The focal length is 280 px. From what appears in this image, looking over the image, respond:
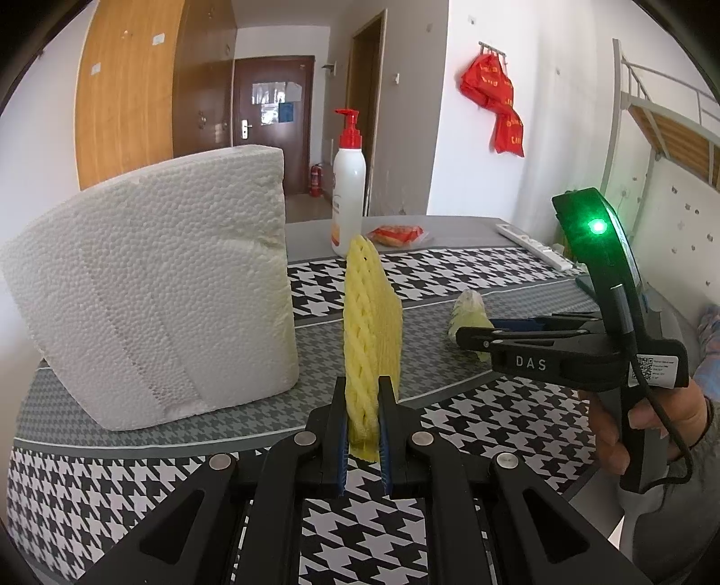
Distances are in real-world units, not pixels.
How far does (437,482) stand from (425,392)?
0.492 ft

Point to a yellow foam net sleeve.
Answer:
(371, 333)

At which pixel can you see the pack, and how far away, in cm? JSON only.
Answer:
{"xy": [468, 315], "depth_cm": 23.1}

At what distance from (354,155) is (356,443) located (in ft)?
1.035

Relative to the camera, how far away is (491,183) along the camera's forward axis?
1409mm

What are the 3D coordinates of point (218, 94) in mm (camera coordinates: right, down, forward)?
(-1651, -2514, 2111)

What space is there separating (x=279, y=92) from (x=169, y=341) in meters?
3.851

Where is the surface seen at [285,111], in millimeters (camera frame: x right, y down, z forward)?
(-989, -2596, 2769)

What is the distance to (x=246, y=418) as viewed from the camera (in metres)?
0.175

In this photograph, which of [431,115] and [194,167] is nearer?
[194,167]

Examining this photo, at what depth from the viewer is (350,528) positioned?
0.401 ft

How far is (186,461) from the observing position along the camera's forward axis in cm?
14.0

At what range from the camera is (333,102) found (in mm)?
2487

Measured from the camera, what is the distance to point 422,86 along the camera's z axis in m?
1.116

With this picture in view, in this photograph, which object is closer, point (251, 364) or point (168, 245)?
point (168, 245)

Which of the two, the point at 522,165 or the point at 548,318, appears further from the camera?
the point at 522,165

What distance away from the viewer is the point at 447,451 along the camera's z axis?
0.073 meters

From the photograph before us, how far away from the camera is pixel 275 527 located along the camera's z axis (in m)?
0.046

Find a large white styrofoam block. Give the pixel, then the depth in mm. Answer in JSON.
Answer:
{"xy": [158, 297], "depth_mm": 109}

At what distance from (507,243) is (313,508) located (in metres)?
0.549
